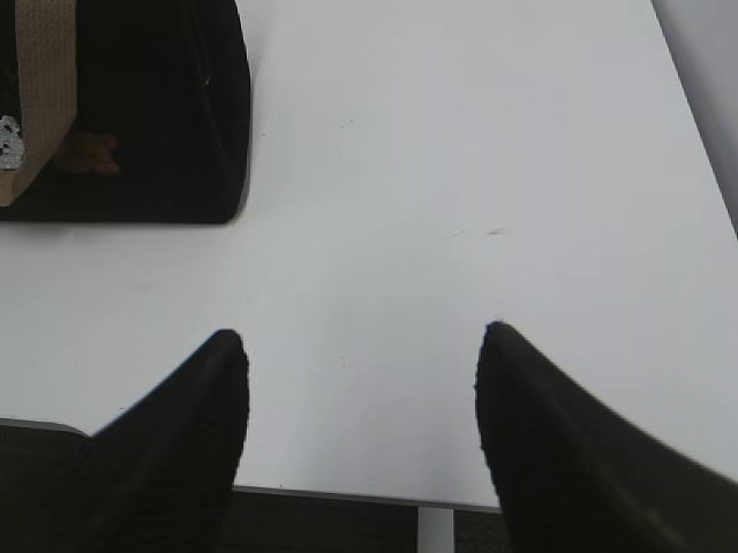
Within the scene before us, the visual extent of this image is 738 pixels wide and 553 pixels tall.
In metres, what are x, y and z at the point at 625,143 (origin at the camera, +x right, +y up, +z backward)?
(0.208, 0.092, -0.468)

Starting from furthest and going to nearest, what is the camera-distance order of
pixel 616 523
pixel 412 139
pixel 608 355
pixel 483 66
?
pixel 483 66 → pixel 412 139 → pixel 608 355 → pixel 616 523

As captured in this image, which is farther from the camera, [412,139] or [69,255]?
[412,139]

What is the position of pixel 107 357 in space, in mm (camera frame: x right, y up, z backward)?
(-162, -63, -349)

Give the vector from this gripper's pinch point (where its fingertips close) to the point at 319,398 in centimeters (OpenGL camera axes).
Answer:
(-3.0, -6.1, -22.1)

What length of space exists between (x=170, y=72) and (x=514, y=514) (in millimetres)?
292

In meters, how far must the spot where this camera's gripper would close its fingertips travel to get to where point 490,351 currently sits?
0.028

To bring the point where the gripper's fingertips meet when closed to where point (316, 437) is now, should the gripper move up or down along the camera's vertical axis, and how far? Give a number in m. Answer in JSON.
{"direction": "down", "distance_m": 0.080}

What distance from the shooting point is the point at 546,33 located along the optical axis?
538 millimetres

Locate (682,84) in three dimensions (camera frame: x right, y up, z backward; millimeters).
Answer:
(286, 158, -526)

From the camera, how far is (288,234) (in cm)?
40.4

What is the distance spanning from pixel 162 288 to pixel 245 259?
57 mm

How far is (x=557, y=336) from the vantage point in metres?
0.372

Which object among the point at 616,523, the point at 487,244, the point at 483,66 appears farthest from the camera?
the point at 483,66

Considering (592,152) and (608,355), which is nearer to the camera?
(608,355)

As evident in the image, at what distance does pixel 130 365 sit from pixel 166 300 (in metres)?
0.047

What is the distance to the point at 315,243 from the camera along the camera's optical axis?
40.1cm

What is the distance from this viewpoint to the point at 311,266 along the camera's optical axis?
39.1 centimetres

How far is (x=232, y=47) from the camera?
1.283ft

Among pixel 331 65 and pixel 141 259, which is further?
pixel 331 65

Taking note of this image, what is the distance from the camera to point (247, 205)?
0.415m

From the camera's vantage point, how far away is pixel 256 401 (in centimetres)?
33.9

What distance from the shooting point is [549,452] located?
82mm

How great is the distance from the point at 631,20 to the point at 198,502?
1.994 ft

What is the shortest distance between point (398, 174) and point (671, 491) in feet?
1.260

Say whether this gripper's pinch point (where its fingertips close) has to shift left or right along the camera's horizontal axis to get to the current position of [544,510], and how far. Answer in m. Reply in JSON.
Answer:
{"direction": "right", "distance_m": 0.027}

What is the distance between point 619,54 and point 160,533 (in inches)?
22.35
